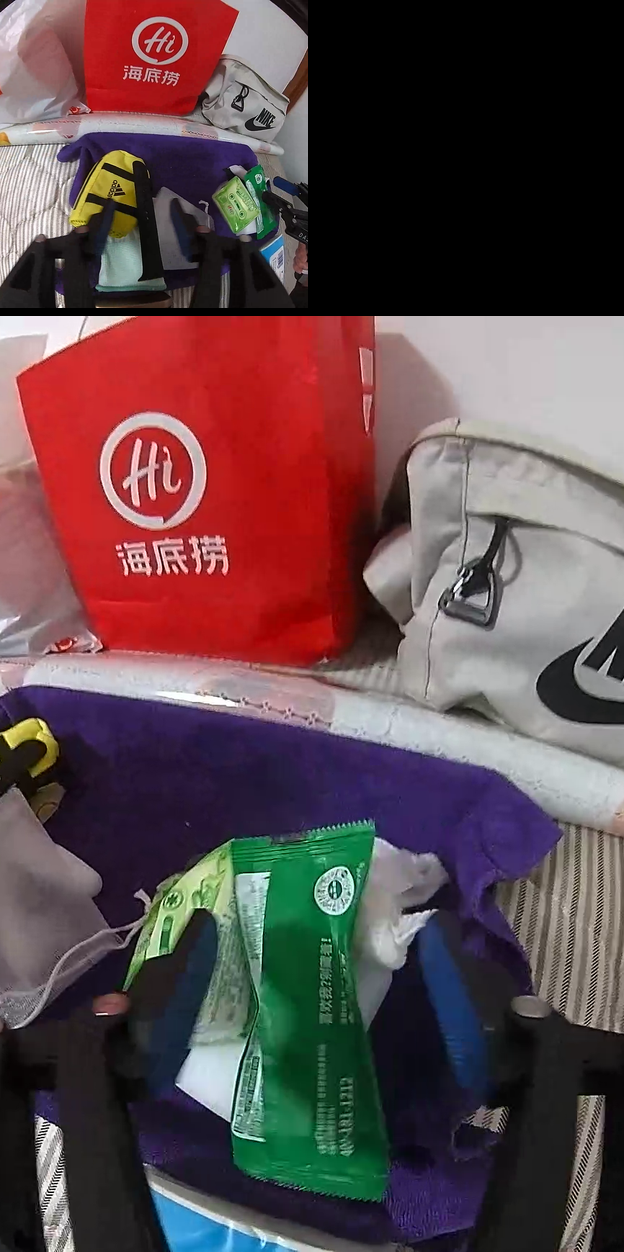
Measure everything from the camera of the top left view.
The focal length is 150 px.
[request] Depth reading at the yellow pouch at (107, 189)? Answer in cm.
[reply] 13.9 cm
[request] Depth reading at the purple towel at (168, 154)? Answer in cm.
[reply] 23.1 cm
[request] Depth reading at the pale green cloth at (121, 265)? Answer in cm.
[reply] 10.6 cm
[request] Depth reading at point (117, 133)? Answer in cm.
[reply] 20.0 cm
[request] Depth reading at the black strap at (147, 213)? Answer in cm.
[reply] 12.9 cm
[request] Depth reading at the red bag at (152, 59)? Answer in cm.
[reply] 19.4 cm
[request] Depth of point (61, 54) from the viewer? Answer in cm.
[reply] 15.2 cm
